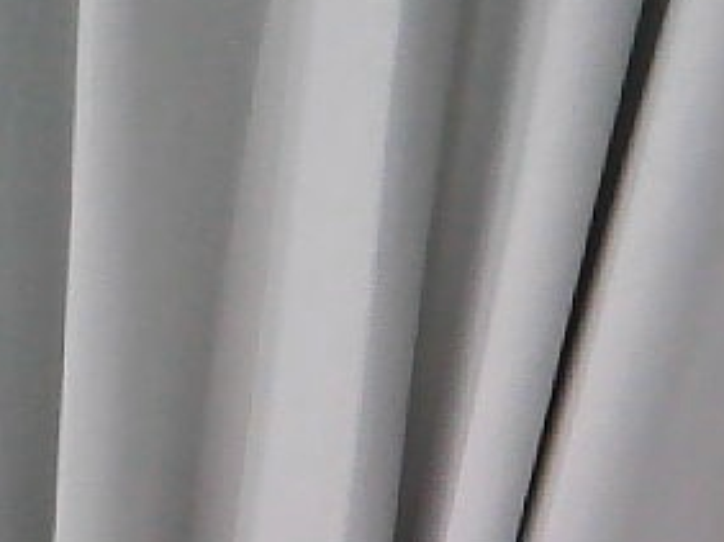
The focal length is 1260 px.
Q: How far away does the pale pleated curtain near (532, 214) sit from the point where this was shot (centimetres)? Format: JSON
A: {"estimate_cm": 59.2}
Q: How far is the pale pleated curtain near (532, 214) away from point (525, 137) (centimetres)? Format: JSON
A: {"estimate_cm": 3.6}
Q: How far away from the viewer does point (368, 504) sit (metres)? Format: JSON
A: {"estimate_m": 0.644}
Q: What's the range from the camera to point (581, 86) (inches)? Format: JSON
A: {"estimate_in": 22.6}
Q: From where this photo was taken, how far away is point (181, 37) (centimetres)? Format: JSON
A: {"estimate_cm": 62.8}
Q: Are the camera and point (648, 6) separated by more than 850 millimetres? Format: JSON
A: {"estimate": false}
